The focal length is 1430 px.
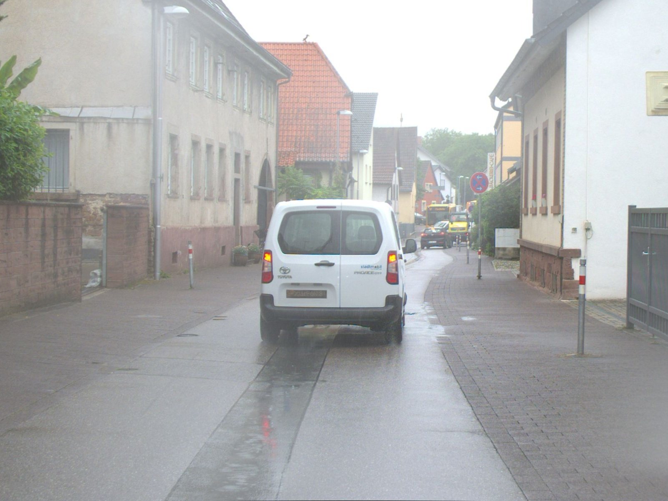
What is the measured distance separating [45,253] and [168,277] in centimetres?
1286

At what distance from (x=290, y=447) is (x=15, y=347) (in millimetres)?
3682

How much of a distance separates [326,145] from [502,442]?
5558 cm

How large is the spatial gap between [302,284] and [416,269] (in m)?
1.39

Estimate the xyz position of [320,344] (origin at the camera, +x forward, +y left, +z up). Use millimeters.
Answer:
(17110, 161, -1112)

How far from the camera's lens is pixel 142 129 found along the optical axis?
110 feet

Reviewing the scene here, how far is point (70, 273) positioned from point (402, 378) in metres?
9.62

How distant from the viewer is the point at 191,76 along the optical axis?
36.8 metres

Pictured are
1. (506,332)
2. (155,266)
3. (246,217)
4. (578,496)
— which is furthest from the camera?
(246,217)

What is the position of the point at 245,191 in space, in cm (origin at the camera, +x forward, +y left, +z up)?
(4472, 276, 184)

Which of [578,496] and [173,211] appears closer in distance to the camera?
[578,496]

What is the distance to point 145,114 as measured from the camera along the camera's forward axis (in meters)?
33.7

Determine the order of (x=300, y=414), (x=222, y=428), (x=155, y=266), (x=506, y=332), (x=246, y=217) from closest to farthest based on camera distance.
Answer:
(x=222, y=428), (x=300, y=414), (x=506, y=332), (x=155, y=266), (x=246, y=217)

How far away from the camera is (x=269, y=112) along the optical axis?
49963 millimetres

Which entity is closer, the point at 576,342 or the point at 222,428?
the point at 222,428

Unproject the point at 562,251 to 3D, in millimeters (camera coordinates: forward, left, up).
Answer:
(29589, -4722, -29)

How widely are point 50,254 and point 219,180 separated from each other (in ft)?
66.6

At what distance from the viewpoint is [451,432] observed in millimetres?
10398

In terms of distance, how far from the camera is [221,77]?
41.3m

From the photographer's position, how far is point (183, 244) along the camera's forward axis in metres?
35.4

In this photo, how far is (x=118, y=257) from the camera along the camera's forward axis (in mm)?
29522

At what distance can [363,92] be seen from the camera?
67.1 metres

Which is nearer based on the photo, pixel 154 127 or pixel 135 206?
pixel 135 206
